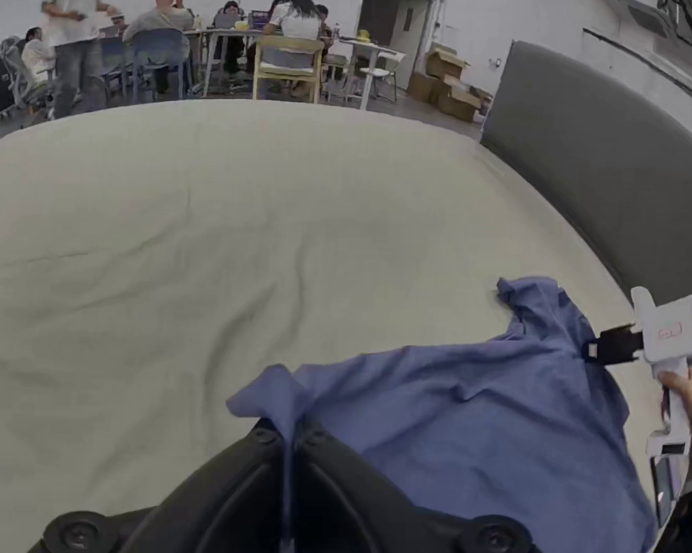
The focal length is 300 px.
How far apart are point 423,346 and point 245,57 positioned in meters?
4.491

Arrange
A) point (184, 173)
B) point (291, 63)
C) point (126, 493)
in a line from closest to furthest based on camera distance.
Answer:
point (126, 493), point (184, 173), point (291, 63)

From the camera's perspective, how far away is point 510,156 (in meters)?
1.036

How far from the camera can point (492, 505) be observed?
0.523 feet

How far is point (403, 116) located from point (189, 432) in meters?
3.979

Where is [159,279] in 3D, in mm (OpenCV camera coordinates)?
(-204, 2, 284)

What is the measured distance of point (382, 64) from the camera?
3825 millimetres

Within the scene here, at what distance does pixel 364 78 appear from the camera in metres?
3.797

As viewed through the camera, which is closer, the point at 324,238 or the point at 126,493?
the point at 126,493

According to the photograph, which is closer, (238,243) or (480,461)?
(480,461)

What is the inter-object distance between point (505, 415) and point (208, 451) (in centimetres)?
24.5

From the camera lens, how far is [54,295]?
0.223 metres

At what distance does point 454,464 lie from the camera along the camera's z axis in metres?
0.181

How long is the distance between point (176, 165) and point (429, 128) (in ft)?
3.077

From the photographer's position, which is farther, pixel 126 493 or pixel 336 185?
pixel 336 185

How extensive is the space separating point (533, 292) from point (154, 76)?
3.606 meters

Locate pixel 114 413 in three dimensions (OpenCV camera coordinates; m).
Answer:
(-0.187, 0.115, 0.176)

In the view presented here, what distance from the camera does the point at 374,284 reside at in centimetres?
36.2

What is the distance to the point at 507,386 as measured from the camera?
23.3cm

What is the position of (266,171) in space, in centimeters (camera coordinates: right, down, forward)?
(-13.7, -19.0, 50.0)

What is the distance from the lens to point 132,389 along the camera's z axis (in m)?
0.196

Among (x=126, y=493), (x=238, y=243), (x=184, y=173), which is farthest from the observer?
(x=184, y=173)

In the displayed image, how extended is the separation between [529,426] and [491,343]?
12.0 centimetres
